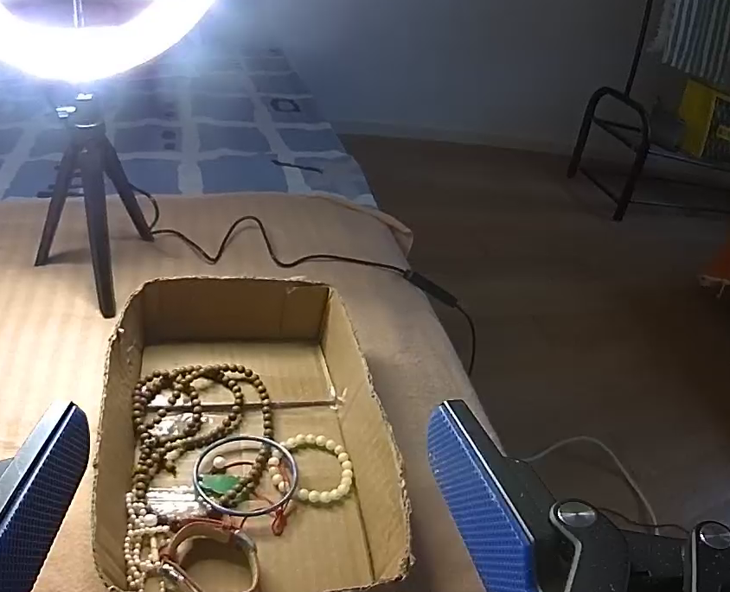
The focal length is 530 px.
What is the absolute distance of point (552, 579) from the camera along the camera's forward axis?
0.072 metres

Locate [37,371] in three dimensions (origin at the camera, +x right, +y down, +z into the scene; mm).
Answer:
(-269, 67, 381)

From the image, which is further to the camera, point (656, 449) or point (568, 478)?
point (656, 449)

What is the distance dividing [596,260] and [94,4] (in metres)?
1.405

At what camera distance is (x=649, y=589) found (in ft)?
0.231

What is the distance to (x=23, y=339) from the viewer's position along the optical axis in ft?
1.325

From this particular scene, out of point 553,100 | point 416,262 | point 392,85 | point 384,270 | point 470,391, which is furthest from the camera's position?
point 553,100

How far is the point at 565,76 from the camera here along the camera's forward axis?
188.7 cm

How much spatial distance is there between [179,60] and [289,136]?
555mm

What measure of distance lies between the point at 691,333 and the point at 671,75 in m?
1.041

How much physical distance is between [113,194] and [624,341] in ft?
3.617

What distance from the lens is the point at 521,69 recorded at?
1.839 metres

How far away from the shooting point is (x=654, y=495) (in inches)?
31.66

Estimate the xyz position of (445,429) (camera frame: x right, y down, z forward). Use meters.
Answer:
(0.018, 0.029, 0.113)

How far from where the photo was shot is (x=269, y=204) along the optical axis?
0.667 meters

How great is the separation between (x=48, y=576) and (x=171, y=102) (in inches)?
36.57

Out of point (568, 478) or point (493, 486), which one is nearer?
point (493, 486)

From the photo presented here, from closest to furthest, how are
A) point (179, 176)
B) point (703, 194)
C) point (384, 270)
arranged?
point (384, 270) → point (179, 176) → point (703, 194)

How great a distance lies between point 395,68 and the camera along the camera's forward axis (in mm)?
1748

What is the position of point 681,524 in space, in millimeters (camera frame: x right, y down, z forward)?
(577, 398, 758)

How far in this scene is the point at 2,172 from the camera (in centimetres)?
64.2

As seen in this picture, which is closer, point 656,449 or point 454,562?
point 454,562

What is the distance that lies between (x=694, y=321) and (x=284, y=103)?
3.954ft
